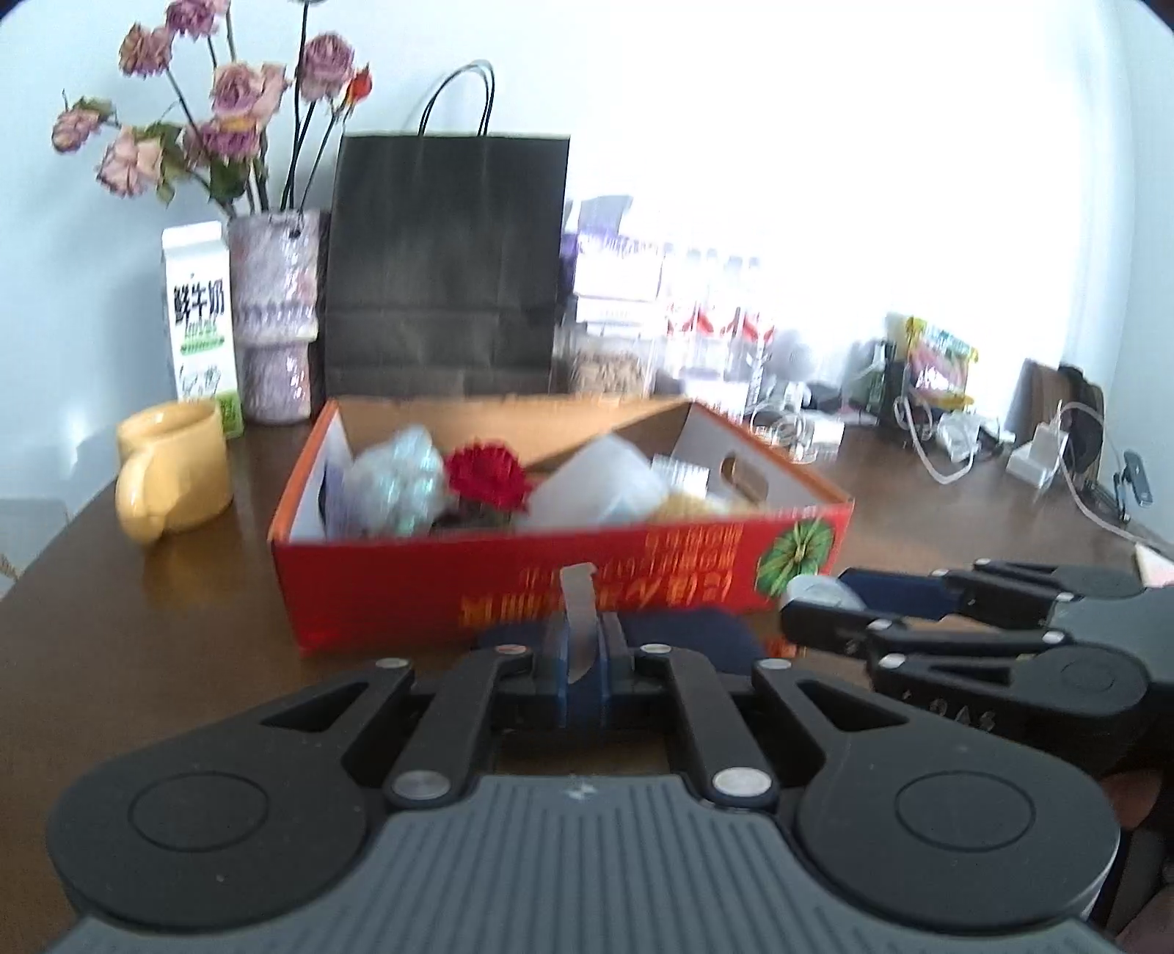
Which side of the milk carton at (202, 356) would you tap to send it toward the middle of the picture, right or left?
left
To slide the yellow mug until it touches the dark red rose at (486, 475), which way, left or right, must the yellow mug be pushed as seen in the image?
right
With x increasing to the right across the image, is the x-coordinate of the yellow mug less than that of the dark red rose at (486, 475)?
yes
If you covered the left half of this photo with your hand, would most of the milk carton at (202, 356) still be visible?
no
